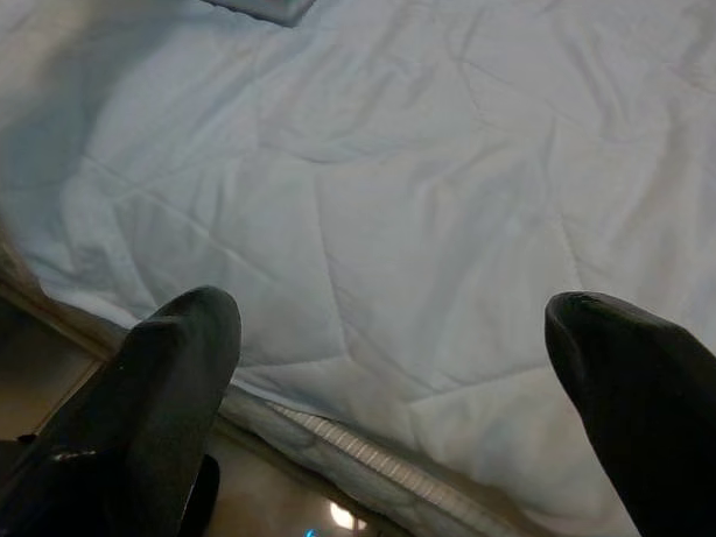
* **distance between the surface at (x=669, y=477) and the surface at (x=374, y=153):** 0.196 metres
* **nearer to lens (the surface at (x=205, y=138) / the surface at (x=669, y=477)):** the surface at (x=669, y=477)
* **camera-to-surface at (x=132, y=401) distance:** 0.061 metres
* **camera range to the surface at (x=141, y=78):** 0.274 metres
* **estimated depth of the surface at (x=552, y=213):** 0.214 metres
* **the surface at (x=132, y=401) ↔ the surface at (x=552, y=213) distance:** 0.197 metres
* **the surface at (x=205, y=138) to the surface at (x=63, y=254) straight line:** 0.108 metres
